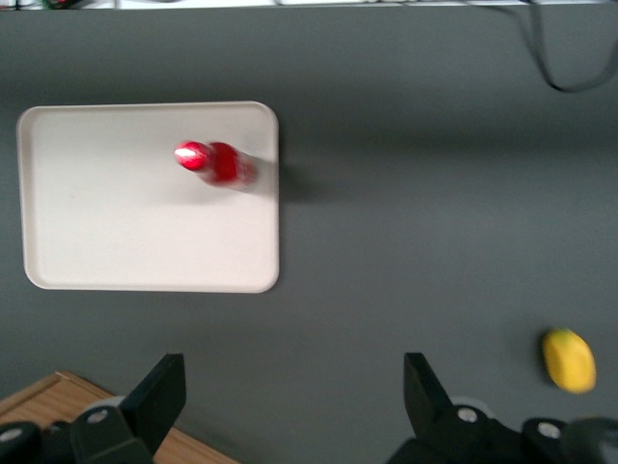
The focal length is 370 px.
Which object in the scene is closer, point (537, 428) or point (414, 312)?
point (537, 428)

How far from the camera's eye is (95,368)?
564 millimetres

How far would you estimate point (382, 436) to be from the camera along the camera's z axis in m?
0.546

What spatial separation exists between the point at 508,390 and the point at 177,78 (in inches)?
25.63

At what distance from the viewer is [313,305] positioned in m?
0.538

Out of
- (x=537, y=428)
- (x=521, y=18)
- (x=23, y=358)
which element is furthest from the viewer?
(x=23, y=358)

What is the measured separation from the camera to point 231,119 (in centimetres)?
52.5

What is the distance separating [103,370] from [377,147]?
52.7 cm

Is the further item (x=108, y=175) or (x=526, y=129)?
(x=108, y=175)

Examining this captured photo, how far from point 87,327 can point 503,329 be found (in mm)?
614

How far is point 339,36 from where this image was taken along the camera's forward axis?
0.511 metres

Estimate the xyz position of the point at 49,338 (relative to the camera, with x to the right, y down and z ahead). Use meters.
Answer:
(-0.404, 0.163, 0.564)

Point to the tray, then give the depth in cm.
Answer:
(117, 222), 54.4 cm

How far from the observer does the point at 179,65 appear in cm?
52.4

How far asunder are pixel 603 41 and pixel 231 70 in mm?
504

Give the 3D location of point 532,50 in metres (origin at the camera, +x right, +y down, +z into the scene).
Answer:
(0.297, -0.246, 0.499)

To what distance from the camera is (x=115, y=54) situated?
1.732 ft

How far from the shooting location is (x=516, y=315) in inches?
20.61
